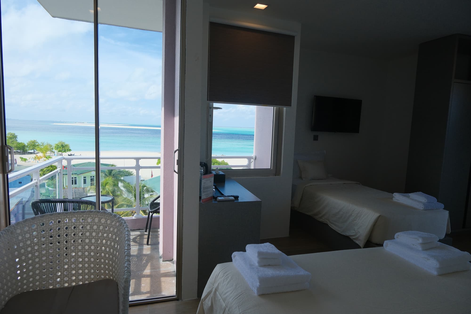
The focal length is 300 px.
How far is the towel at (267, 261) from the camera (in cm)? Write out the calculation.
Endpoints: (252, 260), (281, 260)
True size ≈ 14.8 cm
Size in pixels = 281 - 252 = 29 px
Depth = focal length × true size / size in pixels = 300 × 14.8 / 29 = 153.1 cm
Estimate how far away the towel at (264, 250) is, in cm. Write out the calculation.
Endpoints: (246, 251), (281, 252)
True size ≈ 18.2 cm
Size in pixels = √((281 - 246)² + (252 - 251)²) = 35 px
Depth = focal length × true size / size in pixels = 300 × 18.2 / 35 = 156.0 cm
